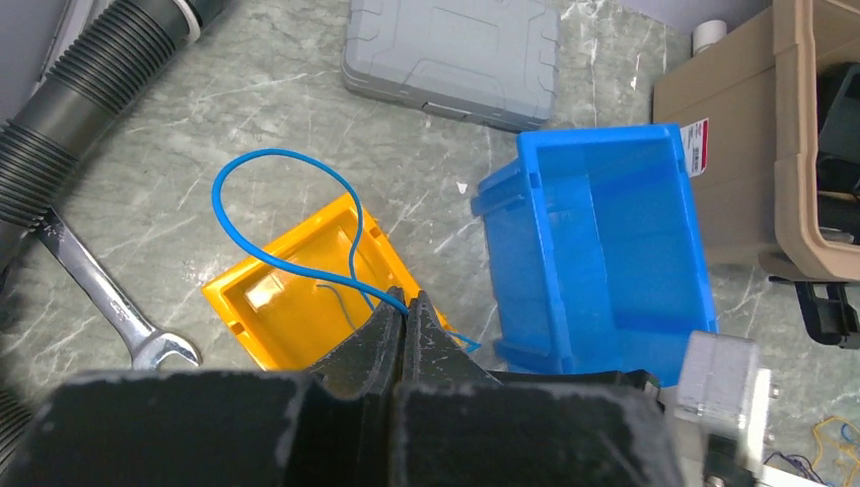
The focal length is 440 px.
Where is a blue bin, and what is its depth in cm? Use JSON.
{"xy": [598, 271], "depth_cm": 45.6}
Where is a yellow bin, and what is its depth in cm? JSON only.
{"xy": [282, 309], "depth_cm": 36.1}
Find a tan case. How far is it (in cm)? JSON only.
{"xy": [741, 86], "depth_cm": 38.0}
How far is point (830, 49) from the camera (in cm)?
41.1
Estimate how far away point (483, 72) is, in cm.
38.8
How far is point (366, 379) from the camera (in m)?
0.075
